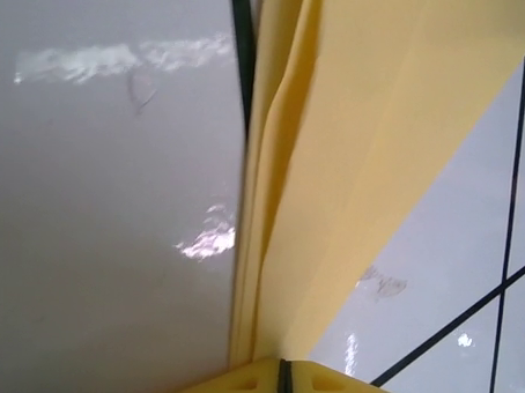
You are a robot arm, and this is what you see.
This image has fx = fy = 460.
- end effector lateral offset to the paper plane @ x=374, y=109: 18 mm to the right
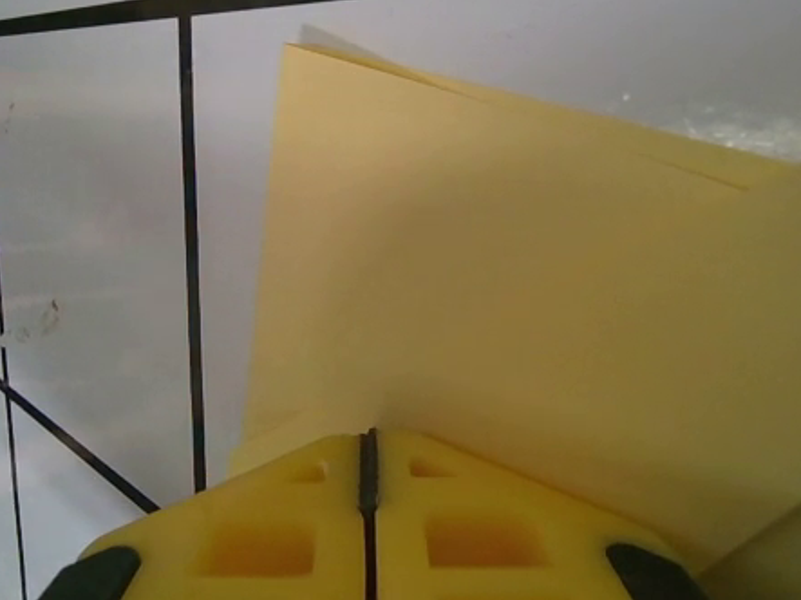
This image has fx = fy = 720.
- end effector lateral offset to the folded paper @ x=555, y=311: 19 mm to the right
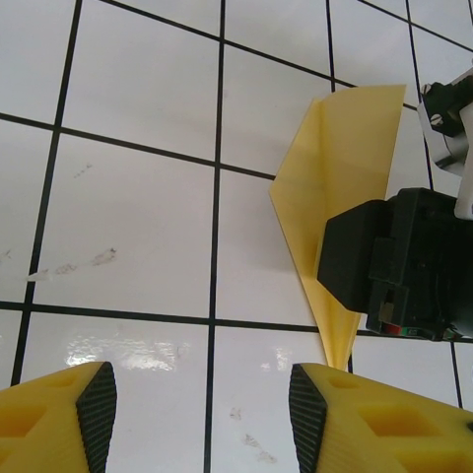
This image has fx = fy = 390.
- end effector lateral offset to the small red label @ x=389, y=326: 85 mm to the right
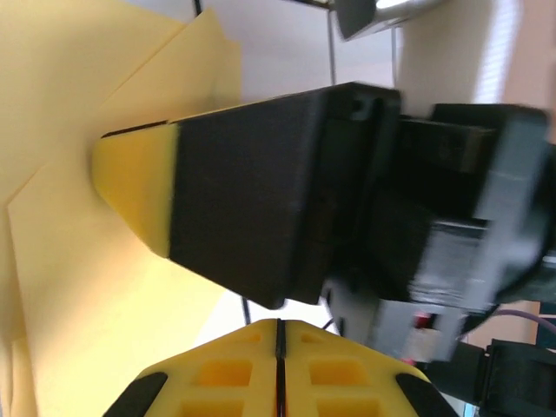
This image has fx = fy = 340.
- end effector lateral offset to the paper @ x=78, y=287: 65 mm to the left
